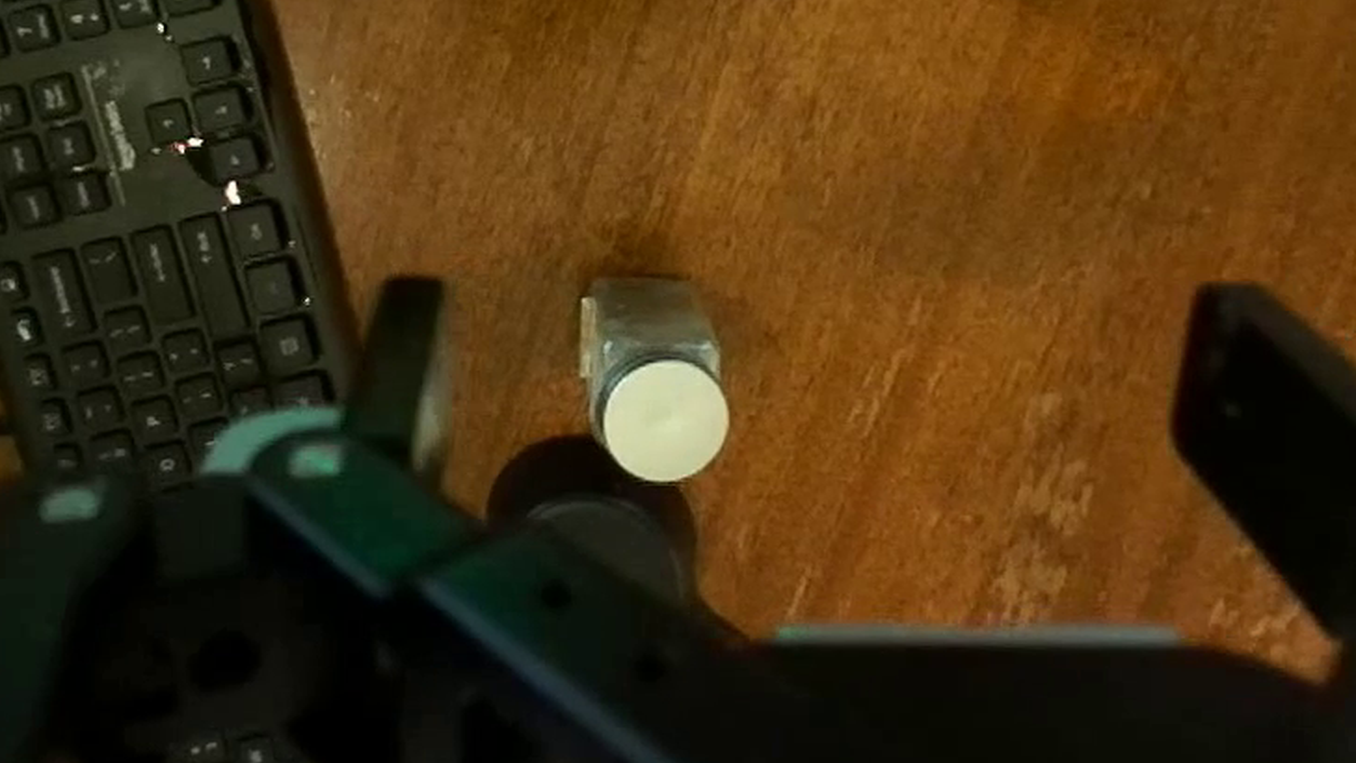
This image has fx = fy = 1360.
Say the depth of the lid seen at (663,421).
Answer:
I'd estimate 17.7 in.
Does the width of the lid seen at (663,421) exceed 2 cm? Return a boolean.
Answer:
True
